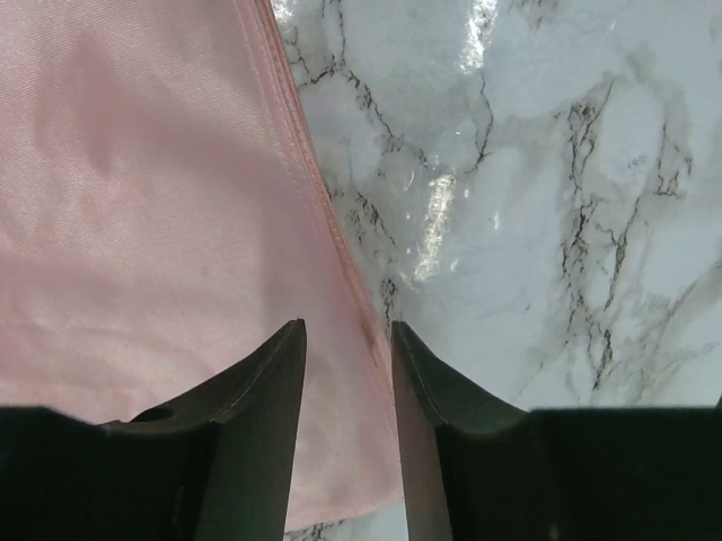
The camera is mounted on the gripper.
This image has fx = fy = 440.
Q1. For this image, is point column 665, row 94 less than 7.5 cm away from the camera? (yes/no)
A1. no

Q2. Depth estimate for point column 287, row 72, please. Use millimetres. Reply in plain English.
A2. Point column 287, row 72 is at a depth of 145 mm.

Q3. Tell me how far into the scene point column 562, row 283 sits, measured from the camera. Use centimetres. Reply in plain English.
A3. The depth of point column 562, row 283 is 18.2 cm.

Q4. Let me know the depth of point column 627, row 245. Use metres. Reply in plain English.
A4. From the viewpoint of this photo, point column 627, row 245 is 0.179 m away.

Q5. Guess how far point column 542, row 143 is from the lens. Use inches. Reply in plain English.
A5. The camera is separated from point column 542, row 143 by 6.4 in.

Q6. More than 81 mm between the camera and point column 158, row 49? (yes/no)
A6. yes

